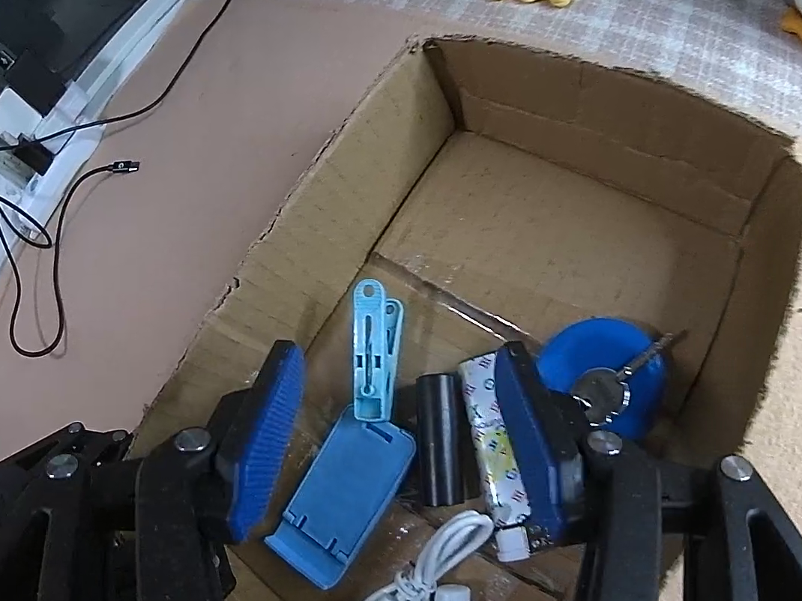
Q1. Without touching the camera, which way should the cardboard box at pixel 770,237 be moved sideways so that it's centred horizontally in the frame?
A1. left

Q2. Down or up in the picture: which way must the blue phone stand at pixel 347,492 go to end up at the light-blue clothespin?
A2. up

Q3. The light-blue clothespin stays where it is. Does the cardboard box at pixel 770,237 need to be moved left or right to reach it?
A3. left

Q4. Horizontally in the photo, is the path from the blue phone stand at pixel 347,492 to the cardboard box at pixel 770,237 to the right or to the left?
A4. right

